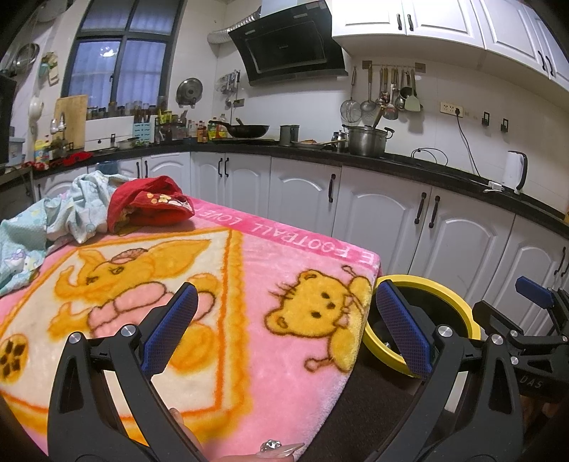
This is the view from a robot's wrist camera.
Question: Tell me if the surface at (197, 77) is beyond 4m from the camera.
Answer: No.

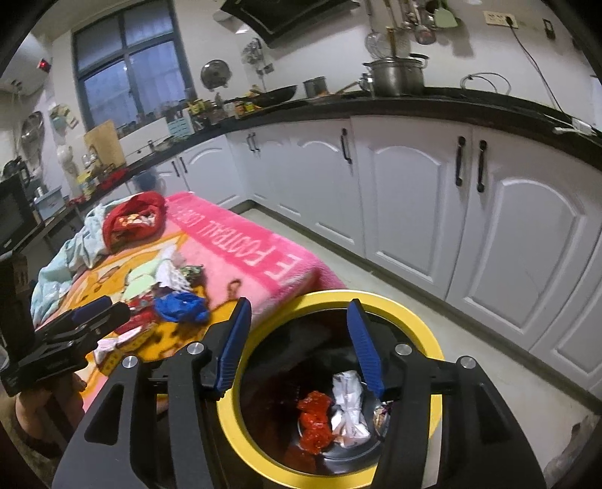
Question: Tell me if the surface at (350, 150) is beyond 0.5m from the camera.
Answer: Yes.

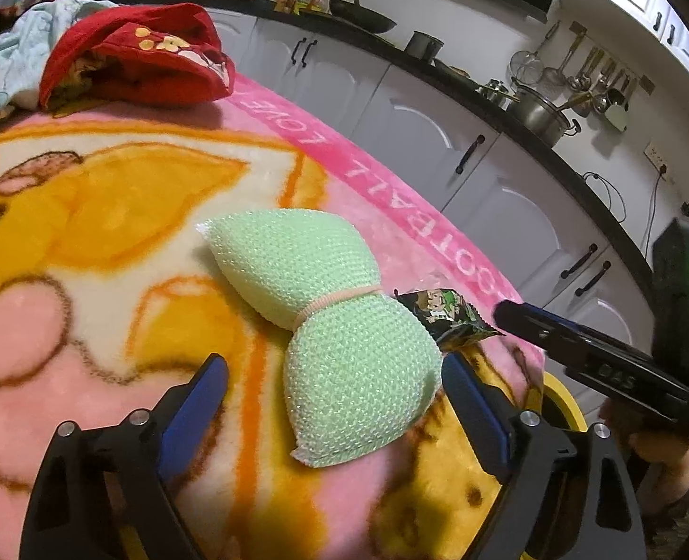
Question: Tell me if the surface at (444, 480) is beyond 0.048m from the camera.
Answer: Yes.

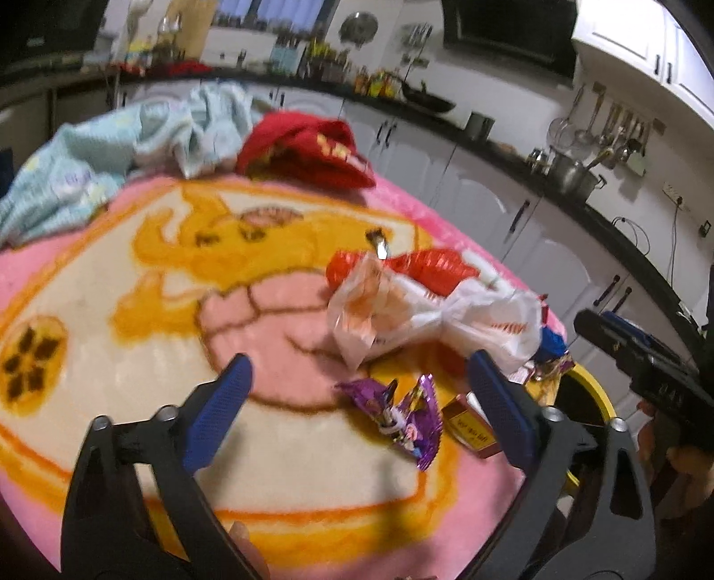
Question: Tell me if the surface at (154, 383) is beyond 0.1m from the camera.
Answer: Yes.

